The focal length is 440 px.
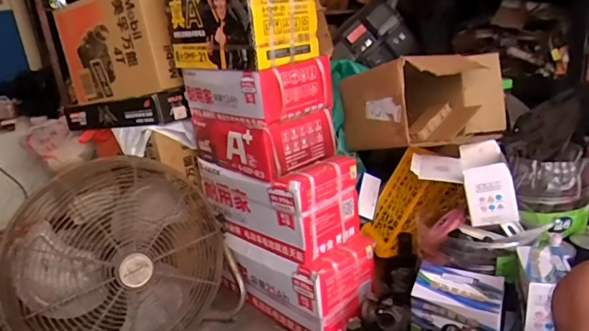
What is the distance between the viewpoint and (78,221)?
1.019 m

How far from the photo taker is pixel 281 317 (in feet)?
3.720

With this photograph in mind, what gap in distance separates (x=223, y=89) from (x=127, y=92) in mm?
374

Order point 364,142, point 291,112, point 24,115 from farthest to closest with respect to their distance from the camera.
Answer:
point 24,115 → point 364,142 → point 291,112

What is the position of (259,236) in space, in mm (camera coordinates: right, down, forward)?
(-92, 183, 1133)

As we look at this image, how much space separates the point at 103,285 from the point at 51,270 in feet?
0.341

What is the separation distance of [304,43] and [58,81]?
4.437ft

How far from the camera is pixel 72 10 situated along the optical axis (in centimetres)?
122.8

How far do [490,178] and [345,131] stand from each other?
0.526 meters

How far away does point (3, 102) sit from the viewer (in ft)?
6.435

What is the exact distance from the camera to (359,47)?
1908 millimetres

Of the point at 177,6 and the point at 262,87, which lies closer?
the point at 262,87

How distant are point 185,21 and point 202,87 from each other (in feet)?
0.524

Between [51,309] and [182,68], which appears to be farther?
[182,68]

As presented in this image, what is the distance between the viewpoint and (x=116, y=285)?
916mm

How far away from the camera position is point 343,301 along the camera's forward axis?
41.19 inches

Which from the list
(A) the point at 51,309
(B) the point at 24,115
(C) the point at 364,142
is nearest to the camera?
(A) the point at 51,309

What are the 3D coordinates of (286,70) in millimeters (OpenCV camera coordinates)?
(-17, -210, 967)

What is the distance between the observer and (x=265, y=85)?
92.5 centimetres

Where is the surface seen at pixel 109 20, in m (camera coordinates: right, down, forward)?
(-0.494, -0.389, 1.173)

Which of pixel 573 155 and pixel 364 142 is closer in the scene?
pixel 573 155

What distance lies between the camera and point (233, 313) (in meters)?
1.186

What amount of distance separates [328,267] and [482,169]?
0.392m
